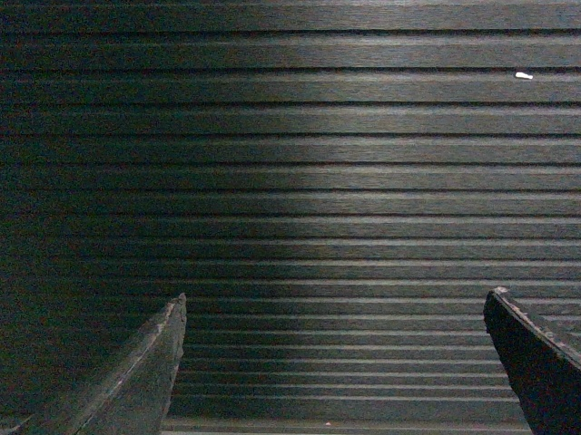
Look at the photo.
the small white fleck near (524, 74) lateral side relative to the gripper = Right.
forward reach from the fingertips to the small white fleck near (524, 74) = 19.0 centimetres.
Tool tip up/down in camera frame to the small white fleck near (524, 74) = Up.
